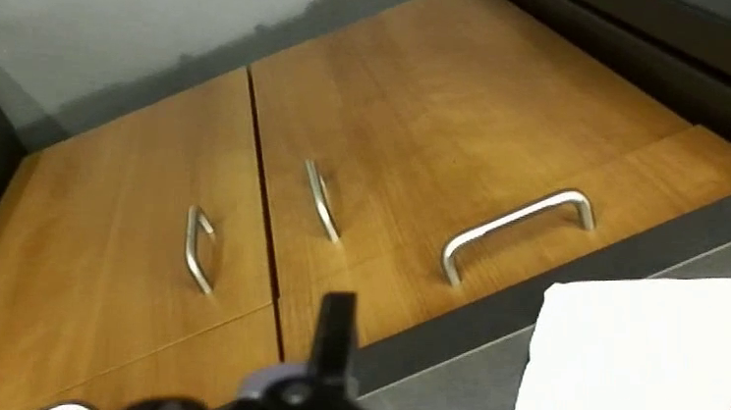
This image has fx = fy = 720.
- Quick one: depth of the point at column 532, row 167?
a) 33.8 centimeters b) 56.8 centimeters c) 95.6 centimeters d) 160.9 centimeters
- b
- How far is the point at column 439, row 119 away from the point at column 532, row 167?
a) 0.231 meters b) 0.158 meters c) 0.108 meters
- b
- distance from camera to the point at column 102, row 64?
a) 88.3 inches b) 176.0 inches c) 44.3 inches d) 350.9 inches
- c
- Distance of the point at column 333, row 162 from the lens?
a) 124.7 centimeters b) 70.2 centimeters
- b
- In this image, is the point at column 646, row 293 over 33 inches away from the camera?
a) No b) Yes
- a
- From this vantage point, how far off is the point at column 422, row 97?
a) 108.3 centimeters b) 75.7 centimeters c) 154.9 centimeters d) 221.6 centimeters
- b
